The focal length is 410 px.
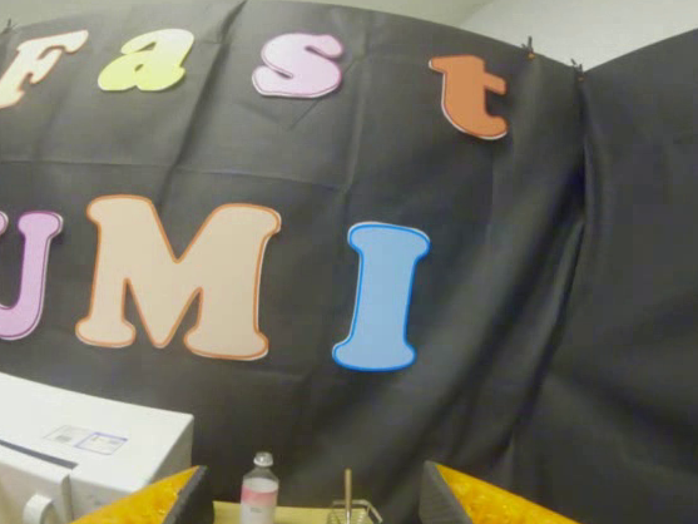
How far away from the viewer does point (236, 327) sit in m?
0.71

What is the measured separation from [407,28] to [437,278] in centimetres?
74.8

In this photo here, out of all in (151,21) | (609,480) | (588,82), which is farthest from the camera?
(588,82)

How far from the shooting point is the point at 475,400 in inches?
31.89

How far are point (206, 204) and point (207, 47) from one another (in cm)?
45.9

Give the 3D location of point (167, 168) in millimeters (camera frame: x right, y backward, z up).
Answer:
(-354, -725, 220)

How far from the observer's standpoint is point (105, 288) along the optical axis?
667 mm

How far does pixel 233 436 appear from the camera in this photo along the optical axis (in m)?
0.68

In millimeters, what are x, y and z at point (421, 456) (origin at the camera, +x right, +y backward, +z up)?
(167, -766, -471)

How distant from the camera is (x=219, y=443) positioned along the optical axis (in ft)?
2.21

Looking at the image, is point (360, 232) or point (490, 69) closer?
point (360, 232)

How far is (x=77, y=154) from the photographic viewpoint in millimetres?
687

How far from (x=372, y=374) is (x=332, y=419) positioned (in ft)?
0.43

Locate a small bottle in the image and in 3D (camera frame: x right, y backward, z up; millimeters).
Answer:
(260, 498), at (-141, -546, -440)

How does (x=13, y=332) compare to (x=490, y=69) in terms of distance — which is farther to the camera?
(x=490, y=69)

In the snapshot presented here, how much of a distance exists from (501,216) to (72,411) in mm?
915

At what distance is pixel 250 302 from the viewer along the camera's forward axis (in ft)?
2.37

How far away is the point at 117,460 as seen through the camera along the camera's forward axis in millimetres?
338
